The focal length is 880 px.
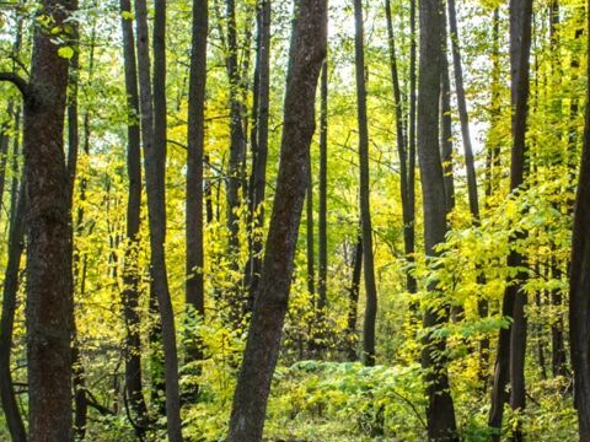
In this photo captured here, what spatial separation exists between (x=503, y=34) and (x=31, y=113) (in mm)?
15254

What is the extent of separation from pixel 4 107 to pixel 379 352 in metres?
16.1

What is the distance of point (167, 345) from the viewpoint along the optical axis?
12750mm

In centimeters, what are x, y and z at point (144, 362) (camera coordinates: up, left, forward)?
(-276, 284, 1790)

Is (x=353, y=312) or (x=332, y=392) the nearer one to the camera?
(x=332, y=392)

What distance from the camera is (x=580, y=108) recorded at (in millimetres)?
15764

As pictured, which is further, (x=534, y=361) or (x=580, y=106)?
(x=534, y=361)

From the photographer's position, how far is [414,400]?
492 inches

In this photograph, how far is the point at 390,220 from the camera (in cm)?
3050

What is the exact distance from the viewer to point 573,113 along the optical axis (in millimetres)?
15893

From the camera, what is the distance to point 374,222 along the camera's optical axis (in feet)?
102

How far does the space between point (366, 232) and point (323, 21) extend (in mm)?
15336

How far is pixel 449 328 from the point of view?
11283 millimetres

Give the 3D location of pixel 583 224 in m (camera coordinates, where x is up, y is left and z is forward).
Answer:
(-0.04, -3.48, 10.25)

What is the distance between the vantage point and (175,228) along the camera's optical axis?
911 inches

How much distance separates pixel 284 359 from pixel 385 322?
43.1ft

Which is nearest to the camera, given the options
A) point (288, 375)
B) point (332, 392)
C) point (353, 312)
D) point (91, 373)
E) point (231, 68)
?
point (332, 392)

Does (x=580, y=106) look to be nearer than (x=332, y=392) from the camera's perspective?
No

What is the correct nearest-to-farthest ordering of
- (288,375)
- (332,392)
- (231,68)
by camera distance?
(332,392) → (288,375) → (231,68)

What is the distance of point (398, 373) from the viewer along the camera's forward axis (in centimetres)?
1175

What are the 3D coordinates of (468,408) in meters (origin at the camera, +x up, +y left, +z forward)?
(-3.16, -2.92, 14.54)

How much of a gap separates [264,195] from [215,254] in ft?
18.1

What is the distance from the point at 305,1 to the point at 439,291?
5.68 meters
